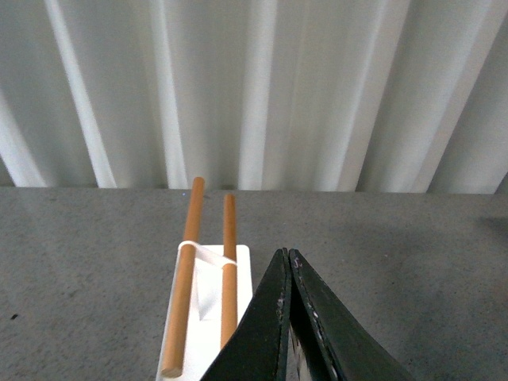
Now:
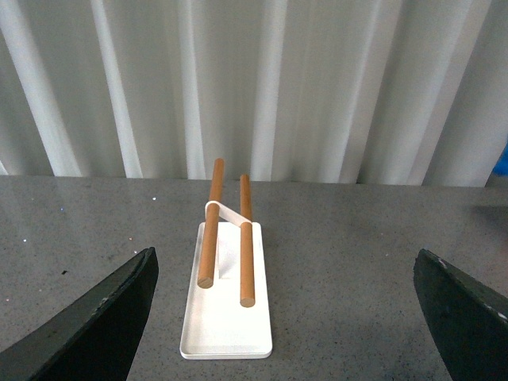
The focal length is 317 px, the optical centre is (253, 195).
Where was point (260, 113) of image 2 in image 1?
[249, 115]
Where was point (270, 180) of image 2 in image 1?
[260, 189]
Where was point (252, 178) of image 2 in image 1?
[240, 188]
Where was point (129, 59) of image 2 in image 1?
[92, 54]
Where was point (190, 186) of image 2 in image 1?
[169, 197]
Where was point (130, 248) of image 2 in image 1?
[97, 281]
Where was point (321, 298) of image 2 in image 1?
hidden
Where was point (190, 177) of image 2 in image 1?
[170, 186]
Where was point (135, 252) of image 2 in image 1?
[102, 286]
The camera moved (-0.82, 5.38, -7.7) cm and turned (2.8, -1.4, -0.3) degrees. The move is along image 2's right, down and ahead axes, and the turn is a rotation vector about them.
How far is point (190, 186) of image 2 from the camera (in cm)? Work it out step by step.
Match in image 1: (169, 197)
Lens distortion: small
Without the rotation = (169, 197) rotated by (-2.8, 1.4, 0.3) degrees = (177, 212)
Disparity in y = 212 - 186 = 26 px
Pixels from centre = 212 - 195 = 17 px
Depth = (focal length · move down - pixels from centre · move ahead) / disparity = (317 · 5.38 - 17 · (-7.7)) / 26 = (1705.46 - (-130.9)) / 26 = 1836.36 / 26 = 70.6 cm
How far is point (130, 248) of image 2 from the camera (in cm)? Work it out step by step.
Match in image 1: (97, 281)
Lens distortion: small
Without the rotation = (97, 281) rotated by (-2.8, 1.4, 0.3) degrees = (104, 296)
Disparity in y = 296 - 248 = 48 px
Pixels from centre = 296 - 195 = 101 px
Depth = (focal length · move down - pixels from centre · move ahead) / disparity = (317 · 5.38 - 101 · (-7.7)) / 48 = (1705.46 - (-777.7)) / 48 = 2483.16 / 48 = 51.7 cm
